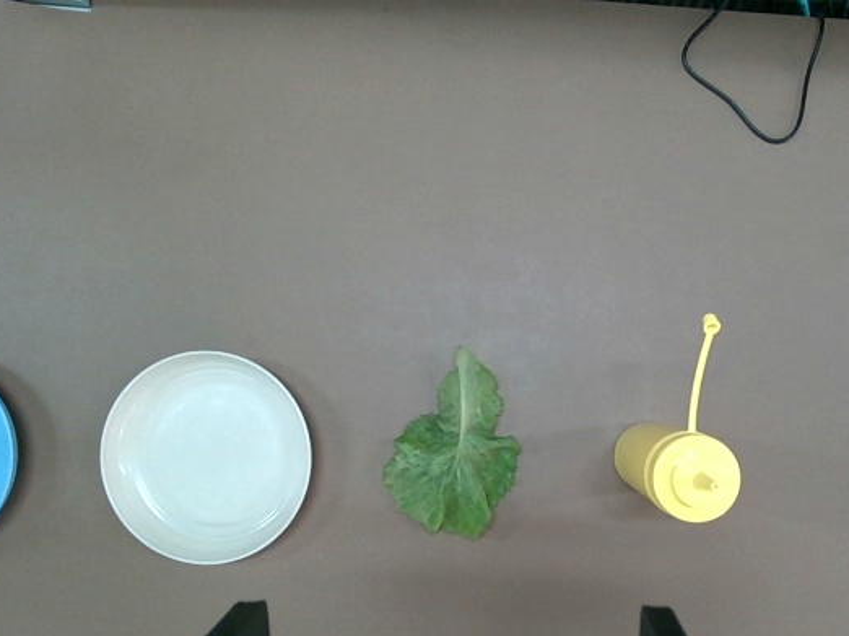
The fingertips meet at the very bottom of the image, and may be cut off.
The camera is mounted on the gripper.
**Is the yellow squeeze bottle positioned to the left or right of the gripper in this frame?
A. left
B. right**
B.

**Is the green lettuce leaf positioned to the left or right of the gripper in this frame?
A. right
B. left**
B.

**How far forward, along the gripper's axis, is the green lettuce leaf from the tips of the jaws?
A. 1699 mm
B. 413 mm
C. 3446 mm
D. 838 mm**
B.

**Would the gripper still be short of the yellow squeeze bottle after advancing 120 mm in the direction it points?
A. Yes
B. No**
A.

